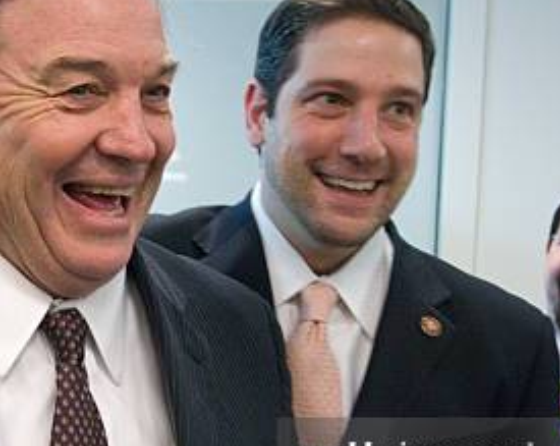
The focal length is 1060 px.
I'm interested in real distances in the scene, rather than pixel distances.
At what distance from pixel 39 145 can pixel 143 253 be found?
0.67ft

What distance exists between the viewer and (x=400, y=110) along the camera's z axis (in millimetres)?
1243

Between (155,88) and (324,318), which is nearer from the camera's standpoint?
(155,88)

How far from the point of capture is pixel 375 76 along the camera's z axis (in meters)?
1.21

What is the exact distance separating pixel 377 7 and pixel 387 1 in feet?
0.05

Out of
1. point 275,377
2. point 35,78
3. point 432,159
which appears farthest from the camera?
point 432,159

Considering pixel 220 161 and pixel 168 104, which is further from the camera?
pixel 220 161

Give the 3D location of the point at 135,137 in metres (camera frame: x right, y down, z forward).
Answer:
(-0.12, -0.07, 0.86)

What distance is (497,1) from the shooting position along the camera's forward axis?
2535 millimetres

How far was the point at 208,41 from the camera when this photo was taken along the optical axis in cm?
273

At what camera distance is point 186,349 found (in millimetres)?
935

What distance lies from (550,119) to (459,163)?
0.22 meters

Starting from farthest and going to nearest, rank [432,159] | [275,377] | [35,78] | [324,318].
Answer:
[432,159]
[324,318]
[275,377]
[35,78]

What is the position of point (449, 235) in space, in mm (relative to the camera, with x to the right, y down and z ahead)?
(378, 30, 2466)

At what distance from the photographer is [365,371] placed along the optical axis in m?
1.22

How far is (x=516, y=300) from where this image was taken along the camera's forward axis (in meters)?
1.25

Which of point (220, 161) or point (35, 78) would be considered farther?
point (220, 161)

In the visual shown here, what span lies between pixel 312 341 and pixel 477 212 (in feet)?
4.17

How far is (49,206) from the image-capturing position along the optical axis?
0.85 m

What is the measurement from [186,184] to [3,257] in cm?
189

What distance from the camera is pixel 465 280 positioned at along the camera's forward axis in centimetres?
128

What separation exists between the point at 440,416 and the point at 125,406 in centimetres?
46

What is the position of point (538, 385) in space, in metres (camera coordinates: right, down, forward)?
(0.29, 0.18, 1.21)
